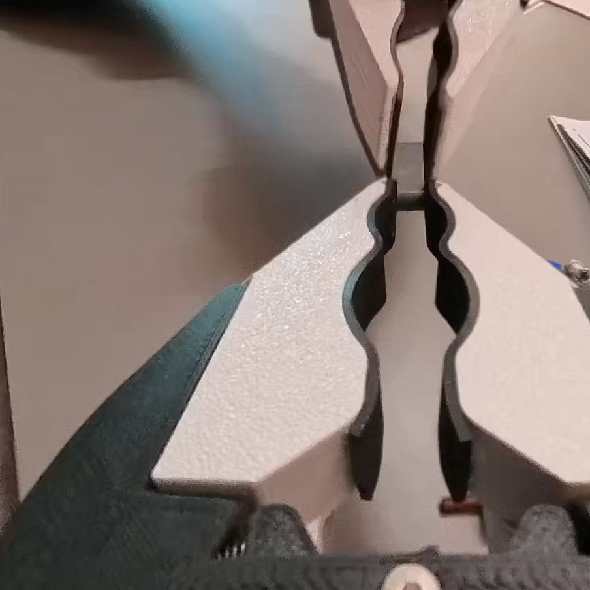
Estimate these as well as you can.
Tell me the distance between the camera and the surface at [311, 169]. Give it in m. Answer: 0.261
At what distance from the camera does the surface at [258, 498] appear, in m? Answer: 0.069
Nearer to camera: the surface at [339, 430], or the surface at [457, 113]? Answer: surface at [339, 430]
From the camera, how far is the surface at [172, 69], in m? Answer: 0.297
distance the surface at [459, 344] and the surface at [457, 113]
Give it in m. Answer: 0.093
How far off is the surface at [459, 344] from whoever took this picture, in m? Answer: 0.080
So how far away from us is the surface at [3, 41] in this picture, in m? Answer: 0.299
